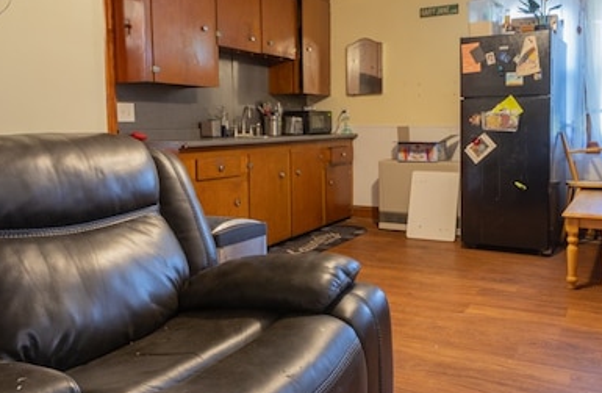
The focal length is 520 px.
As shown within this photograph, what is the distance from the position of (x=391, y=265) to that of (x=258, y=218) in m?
1.07

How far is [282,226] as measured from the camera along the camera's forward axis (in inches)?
167

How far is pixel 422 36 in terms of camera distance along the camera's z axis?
15.3 ft

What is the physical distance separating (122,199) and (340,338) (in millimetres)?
788

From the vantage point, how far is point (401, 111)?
16.1ft

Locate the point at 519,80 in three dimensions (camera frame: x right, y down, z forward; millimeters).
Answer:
(1565, -828, 3531)

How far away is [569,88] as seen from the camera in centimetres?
390

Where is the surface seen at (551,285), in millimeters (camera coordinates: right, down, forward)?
(1480, 531, 2955)

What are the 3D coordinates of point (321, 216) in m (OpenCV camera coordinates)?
(0.20, 0.18, 4.75)

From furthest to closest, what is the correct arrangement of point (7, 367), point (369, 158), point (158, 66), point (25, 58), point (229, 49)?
point (369, 158), point (229, 49), point (158, 66), point (25, 58), point (7, 367)

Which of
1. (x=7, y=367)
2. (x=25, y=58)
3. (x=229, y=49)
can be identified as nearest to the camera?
(x=7, y=367)

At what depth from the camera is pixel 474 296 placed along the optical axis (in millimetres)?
2852

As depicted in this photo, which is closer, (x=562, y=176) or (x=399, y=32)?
(x=562, y=176)

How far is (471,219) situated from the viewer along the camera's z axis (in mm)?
3870

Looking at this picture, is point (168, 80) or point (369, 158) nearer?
point (168, 80)

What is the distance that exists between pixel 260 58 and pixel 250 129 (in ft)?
2.10

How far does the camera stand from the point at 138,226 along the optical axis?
166cm

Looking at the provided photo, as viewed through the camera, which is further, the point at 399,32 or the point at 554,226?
the point at 399,32

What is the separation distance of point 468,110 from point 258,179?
1659mm

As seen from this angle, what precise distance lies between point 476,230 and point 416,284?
3.27 ft

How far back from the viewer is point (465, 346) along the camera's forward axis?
2.25m

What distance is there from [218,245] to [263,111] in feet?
9.71

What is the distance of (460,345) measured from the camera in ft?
7.44
